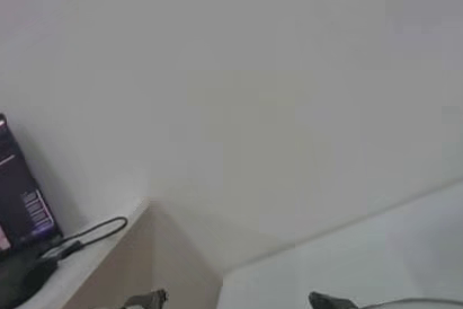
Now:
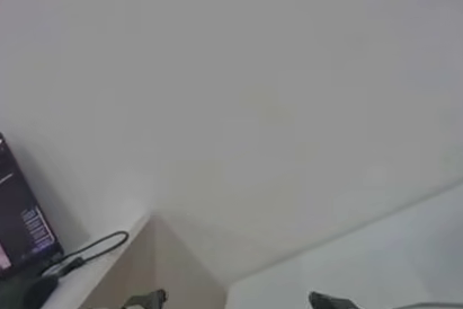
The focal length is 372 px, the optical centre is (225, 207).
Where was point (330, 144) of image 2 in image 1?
[331, 139]
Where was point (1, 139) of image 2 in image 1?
[3, 120]
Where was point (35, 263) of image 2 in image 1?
[34, 245]
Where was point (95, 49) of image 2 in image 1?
[99, 33]
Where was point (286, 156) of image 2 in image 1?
[287, 148]
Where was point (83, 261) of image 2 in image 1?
[82, 245]
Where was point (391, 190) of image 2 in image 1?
[389, 186]
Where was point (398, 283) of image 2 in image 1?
[391, 278]
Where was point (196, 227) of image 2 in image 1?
[195, 215]
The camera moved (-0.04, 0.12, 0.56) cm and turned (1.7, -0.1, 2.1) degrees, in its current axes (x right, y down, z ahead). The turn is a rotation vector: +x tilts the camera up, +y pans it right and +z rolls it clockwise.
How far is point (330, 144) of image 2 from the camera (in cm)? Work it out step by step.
In image 1: (331, 139)
Lens distortion: small
Corrected for the turn = (331, 139) rotated by (-1.7, 0.1, -2.1) degrees = (329, 146)
Shift in y = 146 - 144 = 2 px, too small to triangulate
Estimated depth ~ 61.9 cm
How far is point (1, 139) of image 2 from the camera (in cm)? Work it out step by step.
In image 1: (3, 120)
Lens distortion: small
Corrected for the turn = (3, 120) rotated by (-1.7, 0.1, -2.1) degrees = (2, 140)
Shift in x = 2 - 1 = 1 px, too small to triangulate
Estimated depth ~ 68.9 cm
